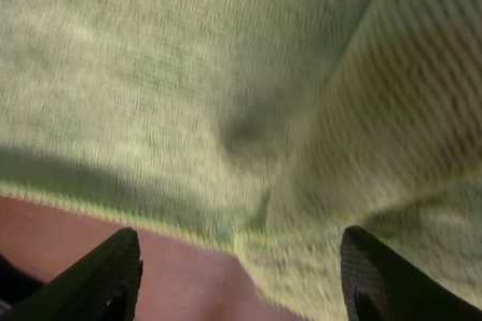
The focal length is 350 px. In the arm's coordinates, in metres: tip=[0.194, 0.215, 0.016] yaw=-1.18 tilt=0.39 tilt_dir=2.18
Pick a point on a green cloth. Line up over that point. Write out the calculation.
Green cloth: pixel (243, 93)
Going straight down, the gripper lands at: (265, 195)
Error right in the picture ≈ -0.008 m
Error up in the picture ≈ 0.035 m
Picture right, in the arm's axes = (cos(yaw), sin(yaw)) = (cos(-1.18), sin(-1.18)) = (0.381, -0.925)
Picture up, in the arm's axes = (-sin(yaw), cos(yaw)) = (0.925, 0.381)
Move = error right × picture right + error up × picture up = -0.008 × (0.381, -0.925) + 0.035 × (0.925, 0.381) = (0.029, 0.021) m
New position = tip + move = (0.194, 0.215) + (0.029, 0.021) = (0.223, 0.236) m
Distance to move = √(0.029² + 0.021²) = 0.036 m
Lined up already (within 0.02 m)? 0.036 ≥ 0.02, so no
